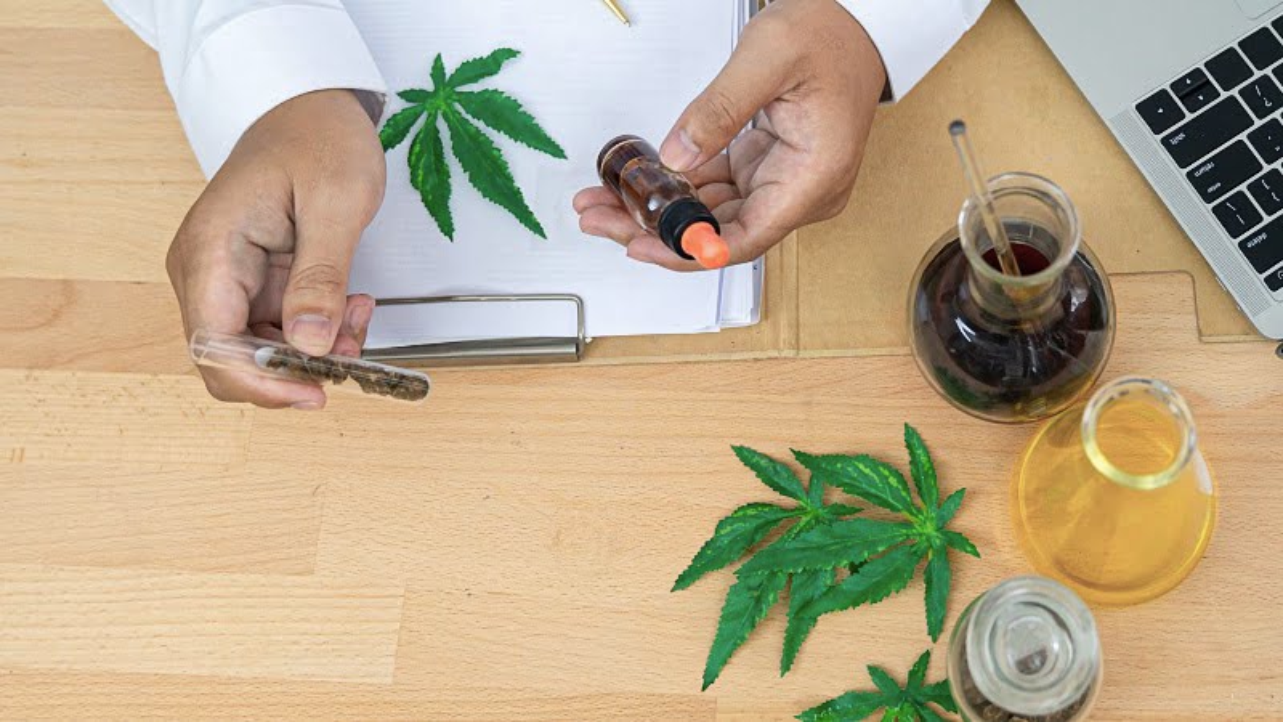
Query: How far are the metal clipboard clip at (488, 345) and the glass jar at (1012, 315) from each other? Answer in m.
Result: 0.259 meters
Query: Looking at the picture, what's the actual width of the glass jar at (1012, 315)? Answer in m.
Result: 0.087 meters
Query: To grasp the glass beaker with yellow oil, what opening width is needed? Answer in m.
Result: 0.089 meters
Query: How wide is the glass stirring rod where the fingers would close on it? Answer in m.
Result: 0.007 meters
